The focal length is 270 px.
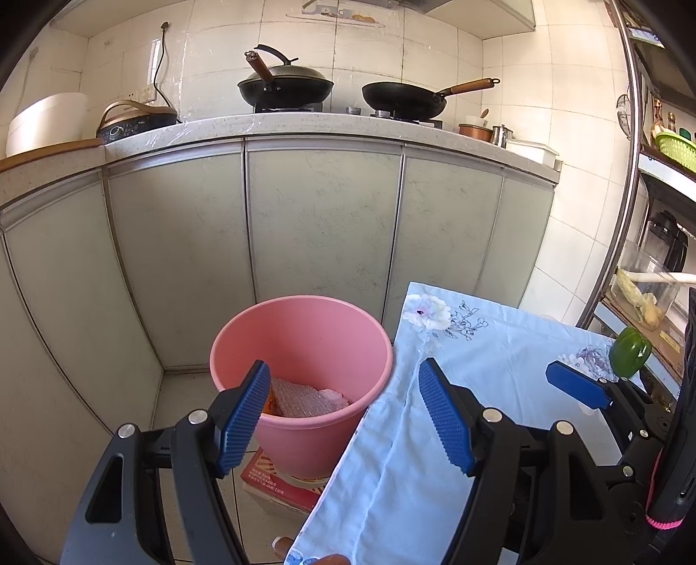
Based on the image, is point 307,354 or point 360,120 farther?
point 360,120

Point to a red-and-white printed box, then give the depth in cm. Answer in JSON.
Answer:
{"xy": [279, 478], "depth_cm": 36.3}

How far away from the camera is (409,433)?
0.764 feet

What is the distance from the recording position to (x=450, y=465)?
7.97 inches

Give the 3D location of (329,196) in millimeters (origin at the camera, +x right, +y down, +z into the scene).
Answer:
(-40, -244, 630)

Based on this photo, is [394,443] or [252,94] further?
[252,94]

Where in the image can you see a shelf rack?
[653,261]

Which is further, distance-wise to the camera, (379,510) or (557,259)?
(557,259)

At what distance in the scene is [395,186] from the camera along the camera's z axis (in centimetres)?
66.0

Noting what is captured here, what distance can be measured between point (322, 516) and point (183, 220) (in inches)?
25.42

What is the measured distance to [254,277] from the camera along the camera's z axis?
687 millimetres

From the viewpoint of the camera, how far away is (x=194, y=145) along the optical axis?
1.508ft

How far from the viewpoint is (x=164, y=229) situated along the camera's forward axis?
53.7 cm

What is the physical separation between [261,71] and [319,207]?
1.352ft

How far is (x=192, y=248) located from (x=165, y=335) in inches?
12.26

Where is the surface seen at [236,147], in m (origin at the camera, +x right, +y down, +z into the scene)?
(-0.246, -0.331, 0.500)

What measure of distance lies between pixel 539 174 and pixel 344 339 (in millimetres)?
965

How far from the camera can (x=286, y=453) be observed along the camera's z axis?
0.284m

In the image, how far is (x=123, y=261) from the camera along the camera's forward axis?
1.739ft
